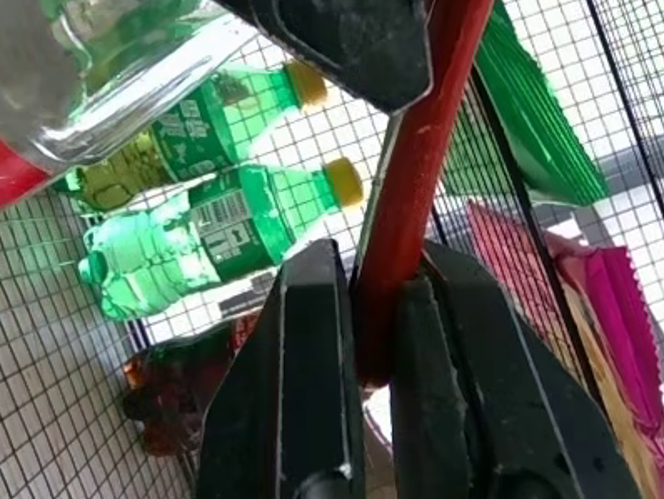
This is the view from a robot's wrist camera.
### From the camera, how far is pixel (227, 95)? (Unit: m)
~0.348 metres

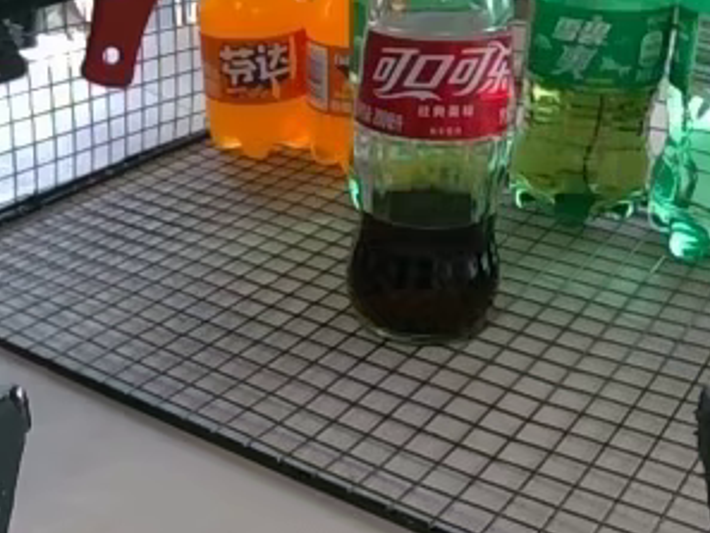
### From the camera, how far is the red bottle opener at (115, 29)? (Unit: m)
~0.323 metres

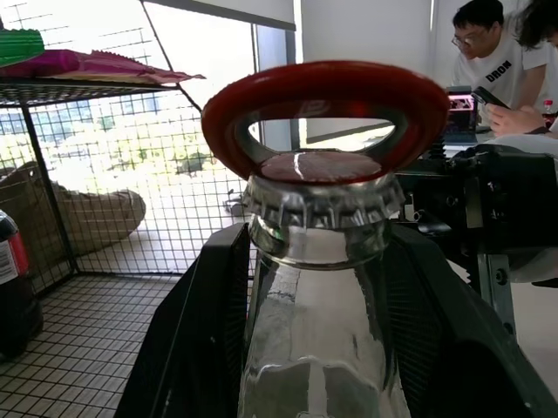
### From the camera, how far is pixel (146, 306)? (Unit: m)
~0.340 metres

